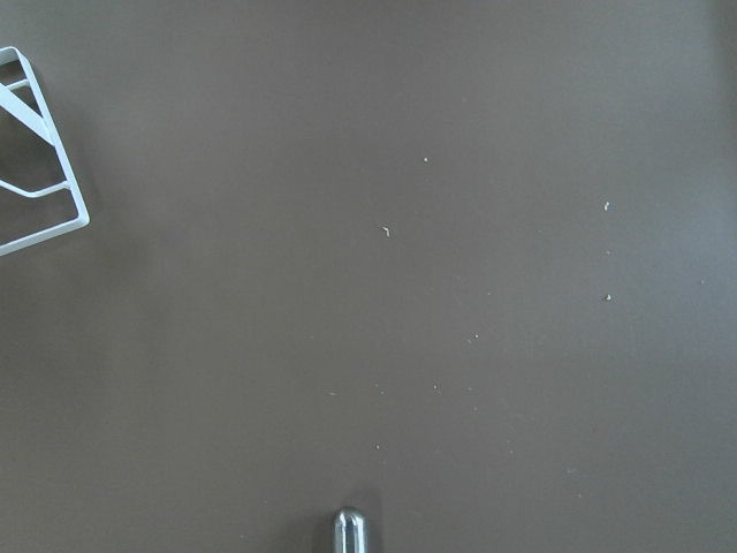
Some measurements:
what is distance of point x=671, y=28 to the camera Point x=671, y=28 sits about 0.448 meters away.
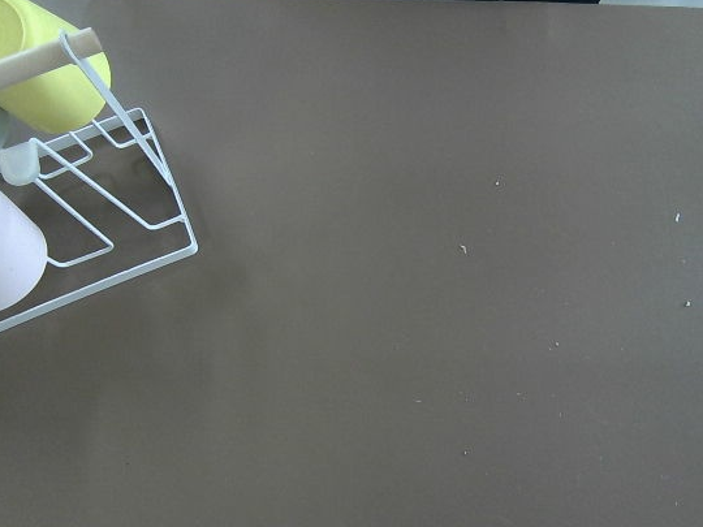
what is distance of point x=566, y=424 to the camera Point x=566, y=424 sits about 0.438 meters away.
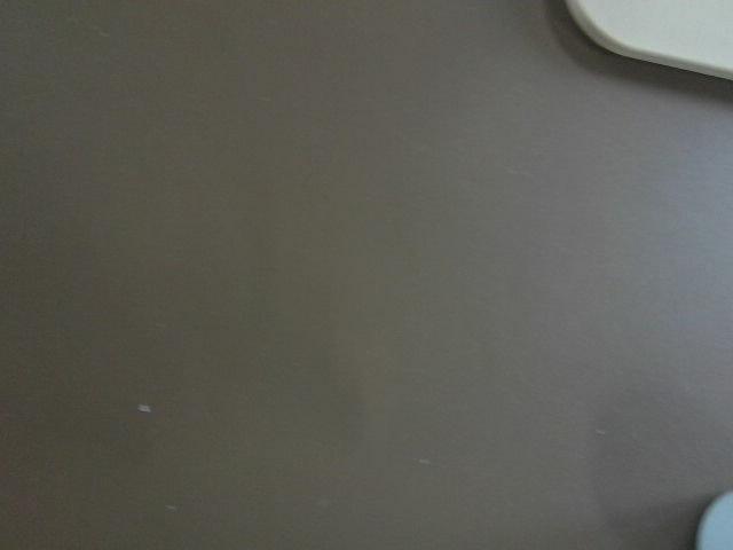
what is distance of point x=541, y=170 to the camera Point x=541, y=170 sits about 0.258 meters away.
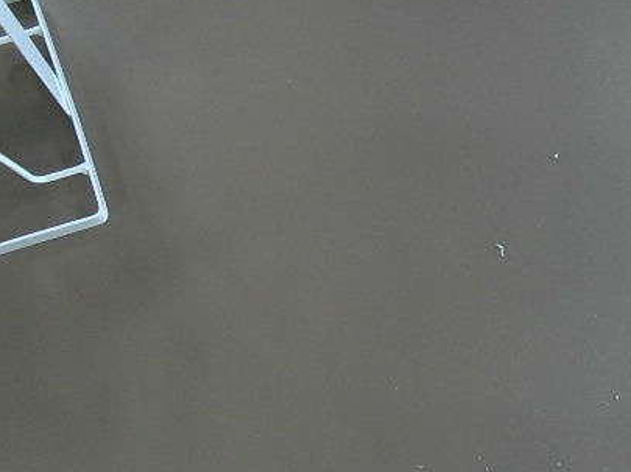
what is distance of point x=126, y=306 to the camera Point x=126, y=306 sits about 0.375 meters away.
